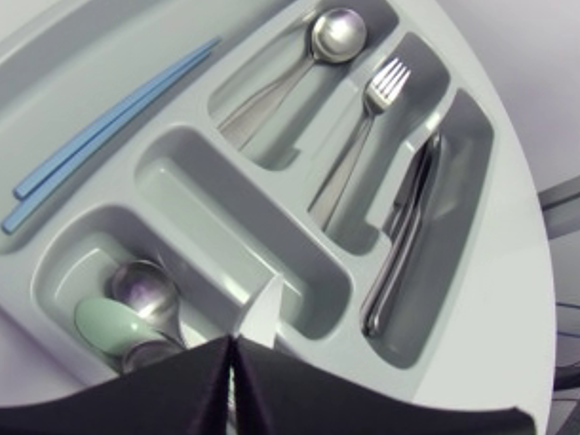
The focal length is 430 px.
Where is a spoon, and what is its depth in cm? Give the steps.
Location: (143, 285)
Endpoints: (143, 318), (171, 277)
Apparent size = √((171 − 143)² + (318 − 277)²) = 50 px
Physical size ≈ 2.4 cm
Depth = focal length × physical size / apparent size = 430 × 2.4 / 50 = 20.6 cm
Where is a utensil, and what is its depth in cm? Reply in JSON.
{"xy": [337, 29], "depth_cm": 31.8}
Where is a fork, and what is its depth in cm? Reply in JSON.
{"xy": [375, 94], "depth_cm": 33.0}
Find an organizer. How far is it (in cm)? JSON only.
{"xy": [189, 204], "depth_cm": 22.6}
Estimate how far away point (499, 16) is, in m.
0.513
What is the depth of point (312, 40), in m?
0.315
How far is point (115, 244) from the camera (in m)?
0.204
